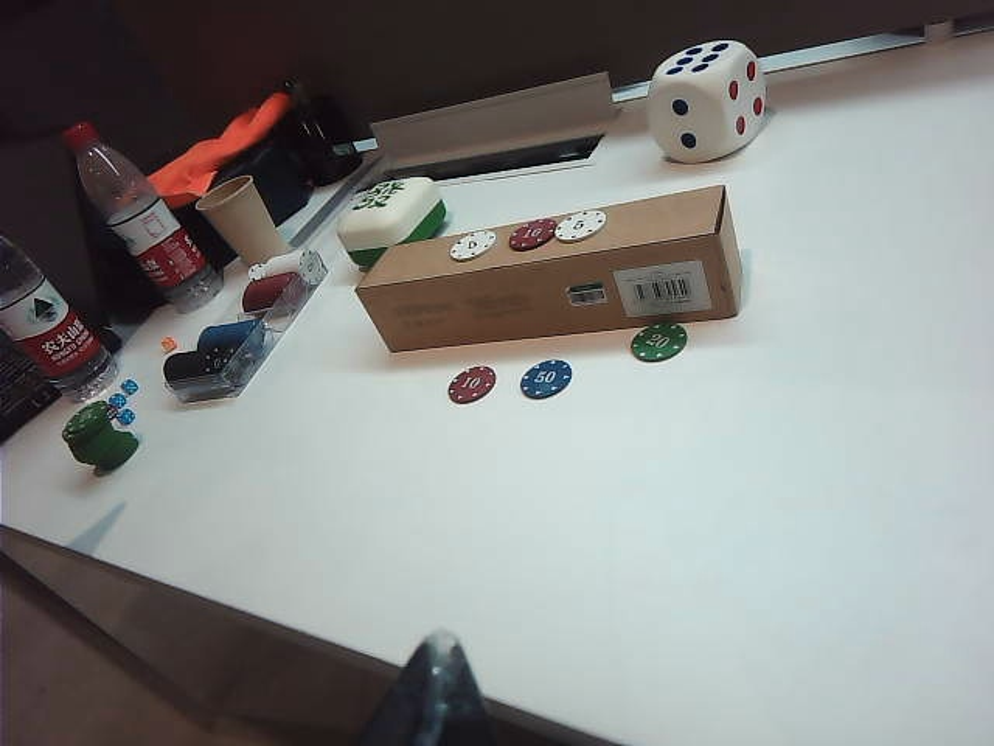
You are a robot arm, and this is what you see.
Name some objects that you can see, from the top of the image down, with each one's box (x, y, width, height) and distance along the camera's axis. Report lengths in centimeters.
- large white die: [648, 40, 118, 123], 61.3 cm
- orange cloth: [149, 92, 141, 115], 91.2 cm
- plastic water bottle: [64, 121, 158, 191], 75.9 cm
- brown paper cup: [196, 176, 94, 90], 82.8 cm
- brown cardboard box: [356, 186, 385, 165], 46.2 cm
- white poker chip: [554, 210, 53, 32], 50.9 cm
- red poker chip: [509, 219, 49, 31], 52.6 cm
- white poker chip: [449, 230, 48, 31], 55.1 cm
- plastic water bottle: [0, 236, 118, 165], 69.9 cm
- green poker chip: [631, 323, 57, 39], 48.4 cm
- blue poker chip: [520, 359, 52, 40], 50.0 cm
- red poker chip: [449, 365, 48, 39], 53.0 cm

